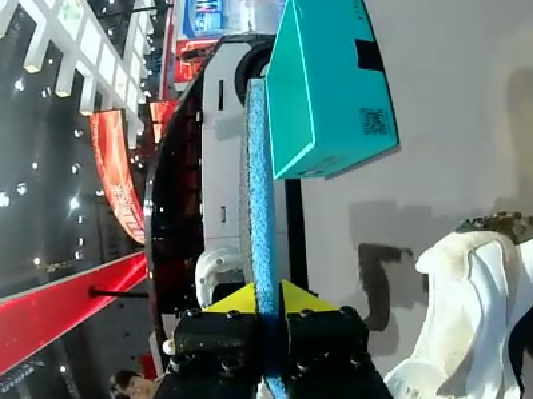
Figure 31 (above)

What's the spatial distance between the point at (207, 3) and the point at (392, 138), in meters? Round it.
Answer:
7.6
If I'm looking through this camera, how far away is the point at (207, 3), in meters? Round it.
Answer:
5.9
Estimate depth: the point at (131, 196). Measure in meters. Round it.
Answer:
6.3
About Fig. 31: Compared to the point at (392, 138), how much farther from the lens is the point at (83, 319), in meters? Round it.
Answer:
4.8
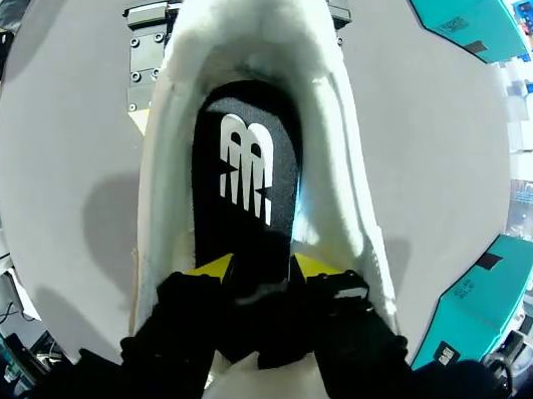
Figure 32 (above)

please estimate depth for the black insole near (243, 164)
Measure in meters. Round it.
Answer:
0.1
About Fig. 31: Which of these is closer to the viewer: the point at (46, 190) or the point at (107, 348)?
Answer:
point at (46, 190)
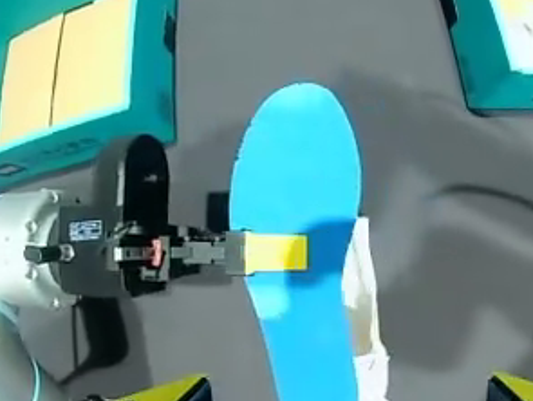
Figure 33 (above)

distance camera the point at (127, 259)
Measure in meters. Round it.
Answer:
0.2
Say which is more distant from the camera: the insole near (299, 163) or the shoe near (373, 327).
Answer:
shoe
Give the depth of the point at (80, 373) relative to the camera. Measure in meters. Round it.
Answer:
0.5
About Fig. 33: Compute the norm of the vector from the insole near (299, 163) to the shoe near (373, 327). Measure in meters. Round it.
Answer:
0.2
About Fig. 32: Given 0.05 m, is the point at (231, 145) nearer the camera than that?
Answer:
no
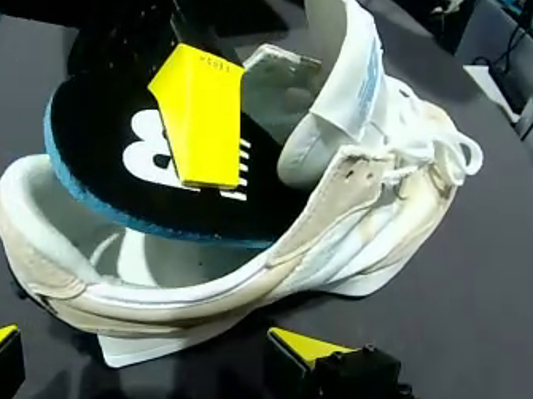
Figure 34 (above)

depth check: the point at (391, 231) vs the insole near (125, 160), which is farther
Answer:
point at (391, 231)
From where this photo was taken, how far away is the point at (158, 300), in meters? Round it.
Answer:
0.1
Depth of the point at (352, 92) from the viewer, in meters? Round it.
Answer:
0.1
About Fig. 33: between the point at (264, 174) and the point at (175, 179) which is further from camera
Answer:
point at (175, 179)
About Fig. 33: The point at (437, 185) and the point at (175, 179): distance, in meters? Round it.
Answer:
0.3
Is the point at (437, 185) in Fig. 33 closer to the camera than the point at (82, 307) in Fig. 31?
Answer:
yes
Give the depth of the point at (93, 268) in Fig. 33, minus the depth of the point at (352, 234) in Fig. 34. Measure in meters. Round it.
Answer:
0.1
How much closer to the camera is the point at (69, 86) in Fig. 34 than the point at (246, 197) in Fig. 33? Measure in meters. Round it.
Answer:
0.2
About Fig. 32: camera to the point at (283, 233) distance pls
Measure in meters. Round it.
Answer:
0.1
